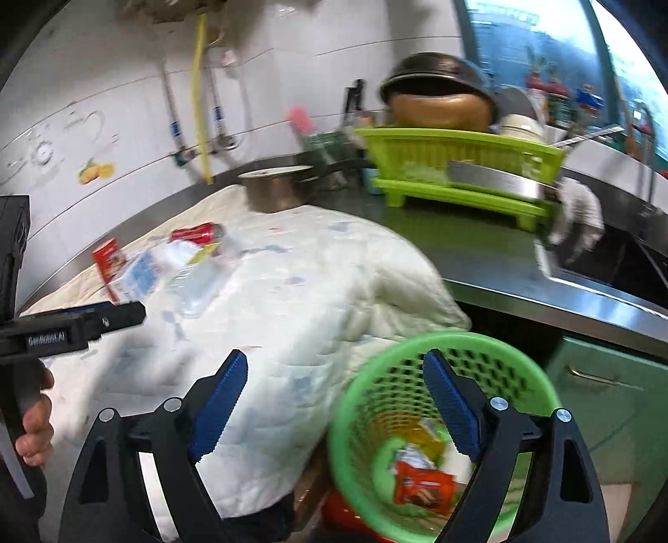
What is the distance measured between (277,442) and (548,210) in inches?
21.94

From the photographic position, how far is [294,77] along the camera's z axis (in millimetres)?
585

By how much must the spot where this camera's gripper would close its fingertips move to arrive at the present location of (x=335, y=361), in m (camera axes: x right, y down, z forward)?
(0.003, 0.072, 0.222)

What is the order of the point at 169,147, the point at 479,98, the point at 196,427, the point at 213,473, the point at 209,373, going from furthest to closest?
the point at 169,147 > the point at 479,98 > the point at 209,373 > the point at 213,473 > the point at 196,427

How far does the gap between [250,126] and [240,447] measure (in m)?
0.843

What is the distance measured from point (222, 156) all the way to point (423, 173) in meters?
0.577

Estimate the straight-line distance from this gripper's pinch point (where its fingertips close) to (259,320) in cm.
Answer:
17.9

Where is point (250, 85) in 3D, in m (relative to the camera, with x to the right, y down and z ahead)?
(-0.253, -0.606, 0.583)

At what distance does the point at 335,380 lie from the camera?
1.191 feet

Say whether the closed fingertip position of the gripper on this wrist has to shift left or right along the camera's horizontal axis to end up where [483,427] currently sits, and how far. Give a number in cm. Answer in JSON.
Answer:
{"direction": "right", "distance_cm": 4.6}

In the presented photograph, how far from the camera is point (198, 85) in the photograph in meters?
0.452

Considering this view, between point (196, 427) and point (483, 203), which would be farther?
point (483, 203)

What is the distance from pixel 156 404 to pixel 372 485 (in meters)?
0.326

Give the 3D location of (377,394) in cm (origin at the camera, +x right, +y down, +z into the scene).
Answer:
(5.9, 14.6, 31.5)

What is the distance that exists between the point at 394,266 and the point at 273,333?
18.7cm

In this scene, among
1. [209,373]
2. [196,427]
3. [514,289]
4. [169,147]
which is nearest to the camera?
[196,427]

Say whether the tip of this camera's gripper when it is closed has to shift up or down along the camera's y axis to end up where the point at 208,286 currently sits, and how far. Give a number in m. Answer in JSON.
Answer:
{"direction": "up", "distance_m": 0.033}

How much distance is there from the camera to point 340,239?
41.1 cm

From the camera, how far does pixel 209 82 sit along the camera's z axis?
495 mm

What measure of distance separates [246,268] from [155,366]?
8.04 inches

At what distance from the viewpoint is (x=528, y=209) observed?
35.3 centimetres

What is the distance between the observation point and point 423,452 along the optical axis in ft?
1.217

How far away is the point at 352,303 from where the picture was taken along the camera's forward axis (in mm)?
337

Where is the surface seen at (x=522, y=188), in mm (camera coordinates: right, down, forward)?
(333, -169, 337)

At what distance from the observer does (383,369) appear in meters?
0.302

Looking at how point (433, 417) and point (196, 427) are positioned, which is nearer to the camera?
point (196, 427)

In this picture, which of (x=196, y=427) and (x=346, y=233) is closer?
(x=196, y=427)
